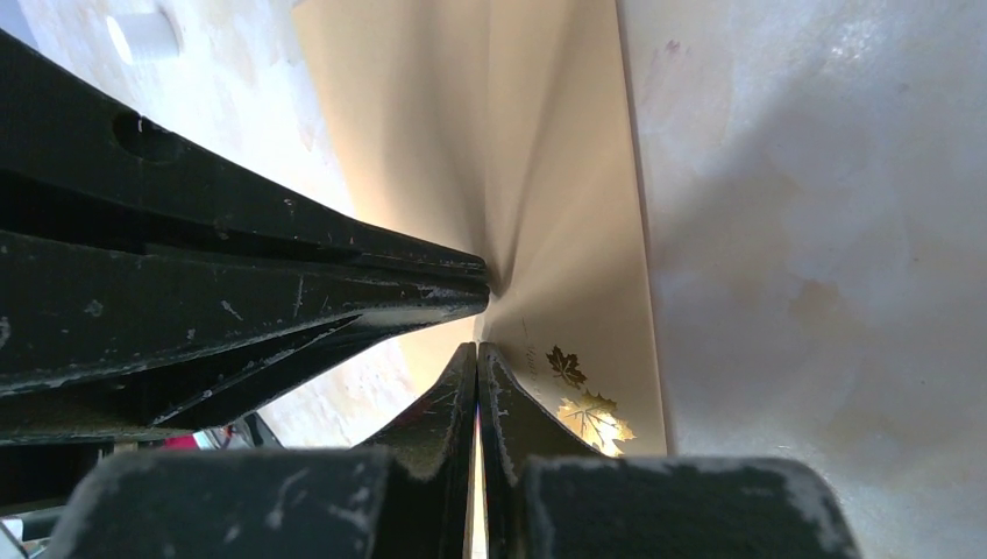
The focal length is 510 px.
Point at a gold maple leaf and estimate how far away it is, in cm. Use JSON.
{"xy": [563, 361], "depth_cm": 12.8}
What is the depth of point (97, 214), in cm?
7.0
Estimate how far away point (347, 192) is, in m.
0.175
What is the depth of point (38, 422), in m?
0.077
